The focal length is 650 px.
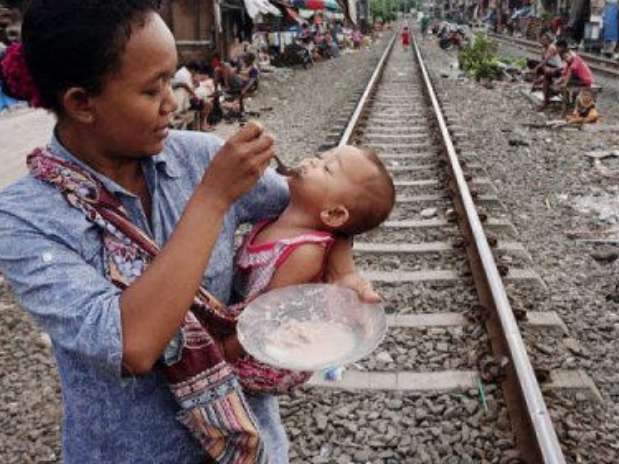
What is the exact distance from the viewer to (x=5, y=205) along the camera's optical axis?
110 cm

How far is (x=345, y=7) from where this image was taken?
50542mm

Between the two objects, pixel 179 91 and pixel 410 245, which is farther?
pixel 179 91

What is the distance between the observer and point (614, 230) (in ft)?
17.7

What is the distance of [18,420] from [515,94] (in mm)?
12952

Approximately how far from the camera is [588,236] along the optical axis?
5.30 meters

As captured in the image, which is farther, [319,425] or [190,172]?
[319,425]

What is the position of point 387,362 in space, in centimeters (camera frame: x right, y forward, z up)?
(41, 346, -69)

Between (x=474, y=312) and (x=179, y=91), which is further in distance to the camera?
(x=179, y=91)

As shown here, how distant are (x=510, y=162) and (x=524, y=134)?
1.96 metres

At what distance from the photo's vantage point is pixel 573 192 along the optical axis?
21.7 feet

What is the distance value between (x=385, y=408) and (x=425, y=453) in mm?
358

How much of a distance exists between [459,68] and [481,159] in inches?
528

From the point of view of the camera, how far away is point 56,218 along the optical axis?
1104mm

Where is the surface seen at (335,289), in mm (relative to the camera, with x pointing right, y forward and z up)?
(59, 1430, -125)

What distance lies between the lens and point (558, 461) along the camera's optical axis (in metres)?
2.38

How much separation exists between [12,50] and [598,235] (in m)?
5.05

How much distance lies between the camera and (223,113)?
40.2ft

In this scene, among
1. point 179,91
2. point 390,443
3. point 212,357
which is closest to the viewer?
point 212,357

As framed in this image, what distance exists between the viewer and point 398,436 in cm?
287

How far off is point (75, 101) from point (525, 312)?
119 inches

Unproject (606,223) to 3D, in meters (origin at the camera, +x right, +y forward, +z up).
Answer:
(2.64, 5.60, 0.07)

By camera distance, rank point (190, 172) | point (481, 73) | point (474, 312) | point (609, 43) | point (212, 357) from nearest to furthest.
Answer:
point (212, 357)
point (190, 172)
point (474, 312)
point (481, 73)
point (609, 43)
